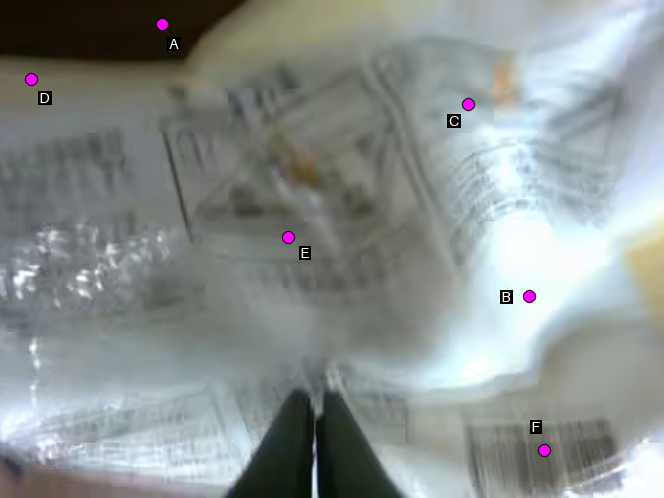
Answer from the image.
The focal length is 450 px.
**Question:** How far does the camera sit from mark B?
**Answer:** It's 10.7 cm away.

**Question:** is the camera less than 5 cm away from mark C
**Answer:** Nope.

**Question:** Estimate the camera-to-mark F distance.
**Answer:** 11.8 cm or so.

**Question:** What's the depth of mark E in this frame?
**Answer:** Maybe 10.5 cm.

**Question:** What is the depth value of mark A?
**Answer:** That's 9.0 cm.

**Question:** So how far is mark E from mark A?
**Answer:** That's roughly 5.2 cm.

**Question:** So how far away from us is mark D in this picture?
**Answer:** Depth: 9.5 cm.

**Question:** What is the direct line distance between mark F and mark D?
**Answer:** Looks like 15.3 cm.

